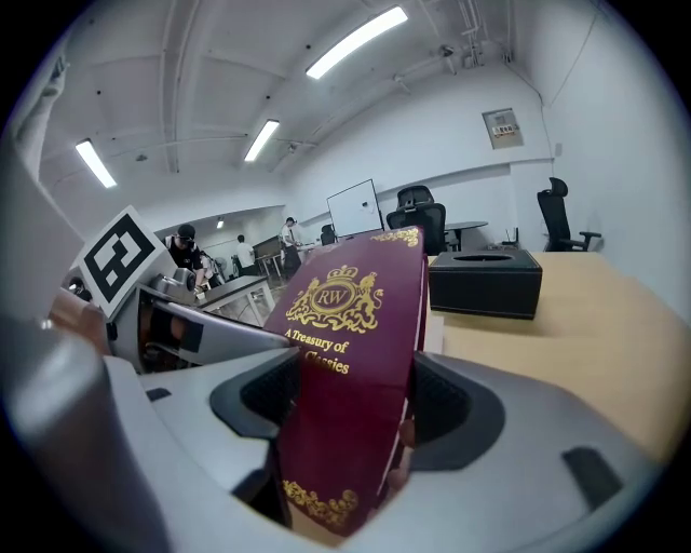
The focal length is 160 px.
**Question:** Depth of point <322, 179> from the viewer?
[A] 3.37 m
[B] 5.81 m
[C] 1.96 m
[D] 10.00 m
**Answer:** [A]

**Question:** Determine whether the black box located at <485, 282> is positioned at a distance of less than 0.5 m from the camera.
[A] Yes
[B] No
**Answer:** [A]

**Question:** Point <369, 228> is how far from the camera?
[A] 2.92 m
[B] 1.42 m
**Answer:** [A]

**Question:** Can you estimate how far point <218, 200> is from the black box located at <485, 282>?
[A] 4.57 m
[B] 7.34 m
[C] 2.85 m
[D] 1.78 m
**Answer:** [A]

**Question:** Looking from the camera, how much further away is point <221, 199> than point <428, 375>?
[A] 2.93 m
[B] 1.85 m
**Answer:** [A]

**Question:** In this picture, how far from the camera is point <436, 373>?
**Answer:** 0.06 m

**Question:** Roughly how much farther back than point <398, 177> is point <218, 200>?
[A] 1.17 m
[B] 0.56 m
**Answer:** [B]

